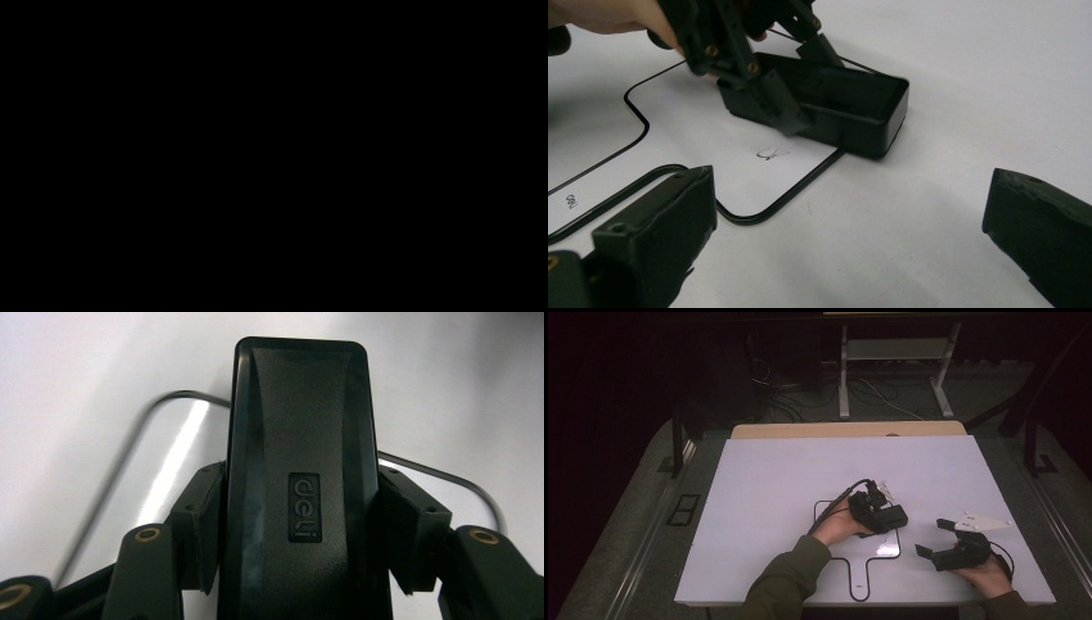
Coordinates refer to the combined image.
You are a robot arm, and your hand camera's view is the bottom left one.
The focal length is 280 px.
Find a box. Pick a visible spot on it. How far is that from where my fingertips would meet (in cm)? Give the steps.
Where the fingertips would meet: at (295, 484), depth ≈ 11.4 cm
Box: at (298, 479), depth ≈ 8.1 cm
Forward = object depth - fingertip depth = 8.1 - 11.4 = -3.3 cm
Right of the fingertips ≈ -0.2 cm
Down from the fingertips ≈ -0.4 cm
Straight-line distance = √(forward² + right² + down²) = √((-3.3)² + (-0.2)² + (-0.4)²) = 3.3 cm
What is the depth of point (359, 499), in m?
0.080
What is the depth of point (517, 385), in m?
0.145
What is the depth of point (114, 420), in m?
0.127
